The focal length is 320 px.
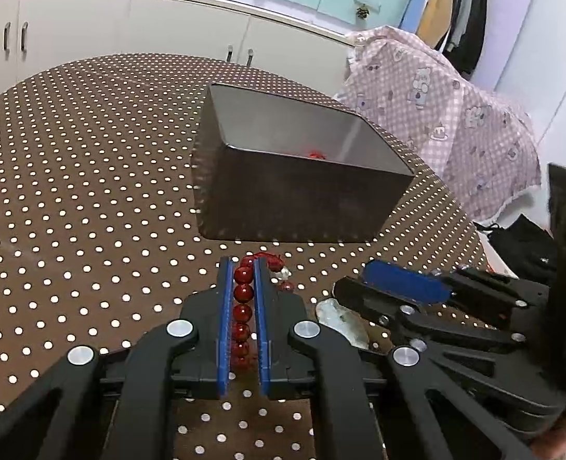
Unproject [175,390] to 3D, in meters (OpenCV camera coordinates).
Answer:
(-0.024, 0.039, 0.067)

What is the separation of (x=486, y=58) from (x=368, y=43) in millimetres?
696

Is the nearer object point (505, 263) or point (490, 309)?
point (490, 309)

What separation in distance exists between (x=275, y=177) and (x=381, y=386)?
128 mm

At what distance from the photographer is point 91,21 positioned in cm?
66.3

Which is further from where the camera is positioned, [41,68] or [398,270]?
[41,68]

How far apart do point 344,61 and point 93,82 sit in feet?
3.179

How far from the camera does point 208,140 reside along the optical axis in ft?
0.610

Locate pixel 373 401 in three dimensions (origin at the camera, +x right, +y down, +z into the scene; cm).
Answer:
(2.4, 4.4, 7.1)

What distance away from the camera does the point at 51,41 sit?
65.2cm

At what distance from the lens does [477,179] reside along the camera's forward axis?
3.183 ft

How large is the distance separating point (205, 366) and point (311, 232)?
156 millimetres

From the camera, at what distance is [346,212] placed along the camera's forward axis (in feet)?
0.709

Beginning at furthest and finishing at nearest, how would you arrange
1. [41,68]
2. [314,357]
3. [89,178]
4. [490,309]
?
[41,68]
[89,178]
[490,309]
[314,357]

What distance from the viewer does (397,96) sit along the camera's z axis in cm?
93.2

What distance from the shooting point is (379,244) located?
0.846 feet

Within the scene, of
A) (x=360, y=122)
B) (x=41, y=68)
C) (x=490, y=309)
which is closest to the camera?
(x=490, y=309)

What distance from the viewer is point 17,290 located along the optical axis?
0.117 metres

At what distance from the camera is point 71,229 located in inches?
6.16

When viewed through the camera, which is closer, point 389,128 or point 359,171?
point 359,171

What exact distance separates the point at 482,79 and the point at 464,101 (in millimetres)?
729

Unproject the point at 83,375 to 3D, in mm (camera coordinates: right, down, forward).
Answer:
(-44, 35, 58)

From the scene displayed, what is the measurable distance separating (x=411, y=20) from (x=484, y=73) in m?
0.495
